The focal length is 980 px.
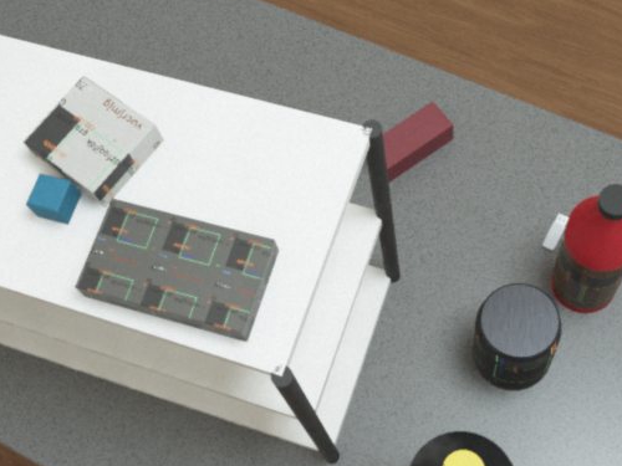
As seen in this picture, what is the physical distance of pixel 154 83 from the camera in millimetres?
817

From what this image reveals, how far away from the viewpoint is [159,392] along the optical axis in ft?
3.488

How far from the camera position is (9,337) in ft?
3.641

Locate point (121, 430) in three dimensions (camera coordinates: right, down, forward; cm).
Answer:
(-20.6, 21.5, 106.5)

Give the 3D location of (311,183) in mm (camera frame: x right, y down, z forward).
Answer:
(1, -39, 764)

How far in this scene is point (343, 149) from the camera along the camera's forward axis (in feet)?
2.533

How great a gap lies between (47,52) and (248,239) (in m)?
0.268

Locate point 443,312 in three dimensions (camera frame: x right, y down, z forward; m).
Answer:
(0.145, 0.087, 1.070)

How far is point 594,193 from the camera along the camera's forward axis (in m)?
1.100

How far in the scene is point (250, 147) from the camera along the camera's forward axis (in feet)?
2.570

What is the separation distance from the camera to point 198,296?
0.713 meters

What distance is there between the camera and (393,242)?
38.84 inches

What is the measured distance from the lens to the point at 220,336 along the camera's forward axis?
726mm
